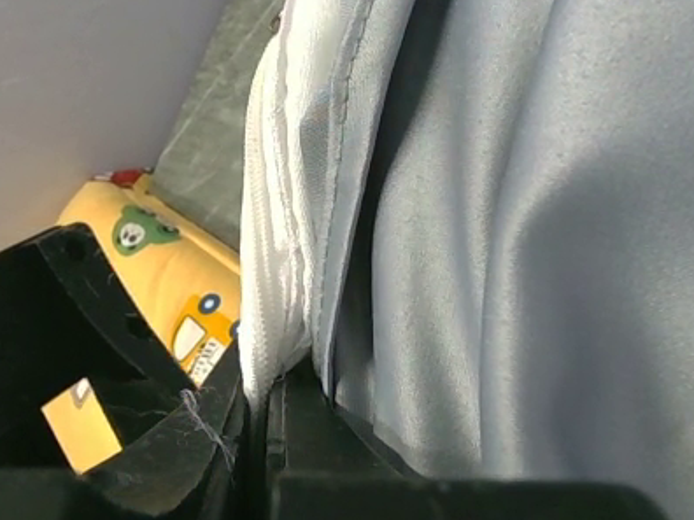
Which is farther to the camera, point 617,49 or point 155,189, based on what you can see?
point 155,189

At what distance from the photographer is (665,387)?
4.68 inches

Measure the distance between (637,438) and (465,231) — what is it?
0.046 meters

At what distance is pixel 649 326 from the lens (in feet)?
0.395

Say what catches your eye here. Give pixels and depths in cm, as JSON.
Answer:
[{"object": "grey pillowcase hem", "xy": [594, 202], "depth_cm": 12.2}]

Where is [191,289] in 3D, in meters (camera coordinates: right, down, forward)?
(-0.119, 0.023, 0.518)

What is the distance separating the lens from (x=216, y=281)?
0.520 m

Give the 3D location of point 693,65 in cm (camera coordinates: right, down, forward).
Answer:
(5.7, -3.2, 11.9)

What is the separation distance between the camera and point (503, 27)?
13.3cm

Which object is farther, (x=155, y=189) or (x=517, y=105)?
(x=155, y=189)

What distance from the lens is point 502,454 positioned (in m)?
0.122

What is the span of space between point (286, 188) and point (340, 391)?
1.43 inches

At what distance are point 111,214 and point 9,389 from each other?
44.0cm

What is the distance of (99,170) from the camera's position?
720mm

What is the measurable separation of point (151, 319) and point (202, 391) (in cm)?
43.1

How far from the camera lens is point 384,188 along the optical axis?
12.8 centimetres

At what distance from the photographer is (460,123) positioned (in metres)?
0.131
